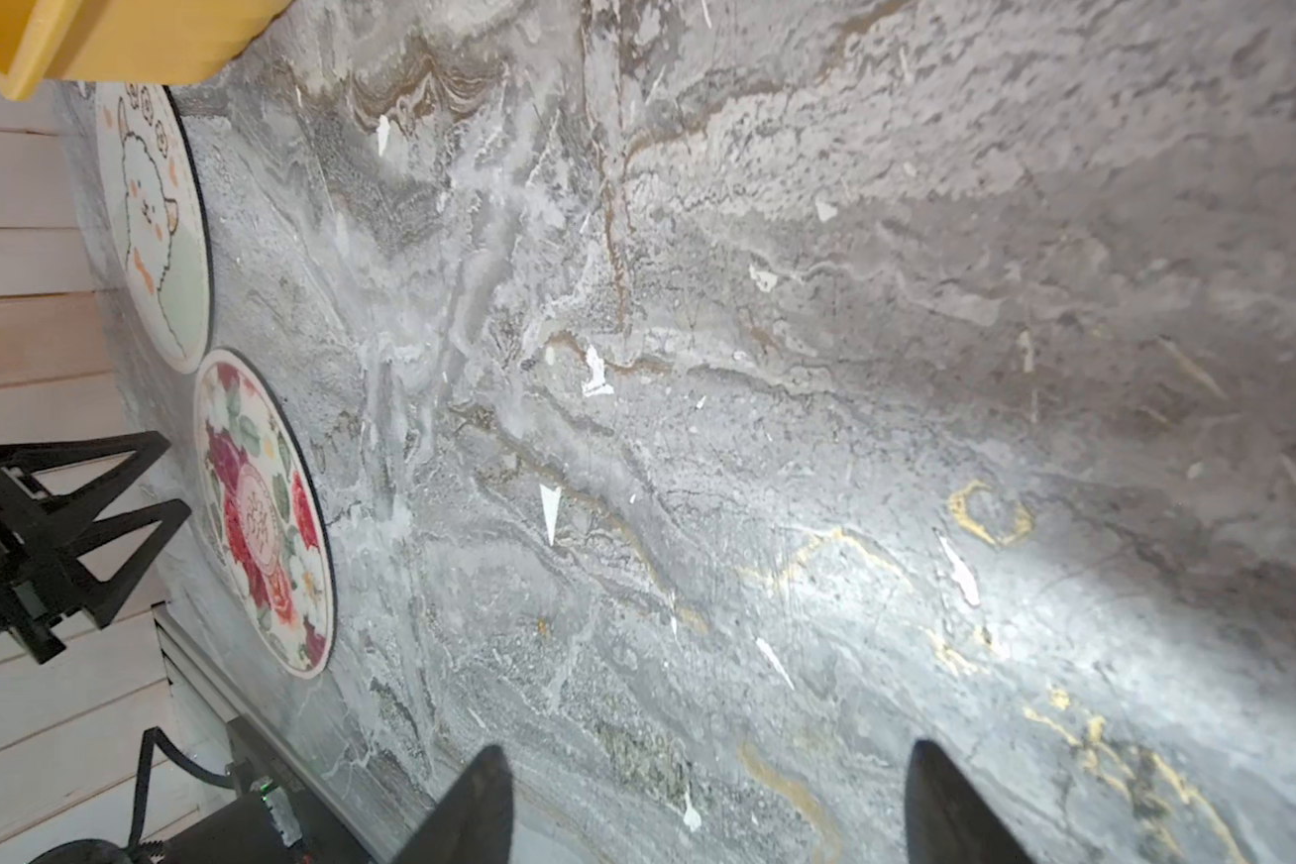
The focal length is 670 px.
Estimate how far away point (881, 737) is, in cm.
14.9
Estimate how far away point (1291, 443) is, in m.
0.095
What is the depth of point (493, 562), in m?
0.237
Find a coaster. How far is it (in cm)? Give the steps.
Pixel: (260, 492)
Endpoints: (221, 347), (301, 677)
Span in the image = sqrt((301 - 221)^2 + (677 - 347)^2) = 340 px
Physical span ≈ 18.2 cm
Distance from the camera = focal length * physical span / span in the image = 670 * 18.2 / 340 = 35.9 cm
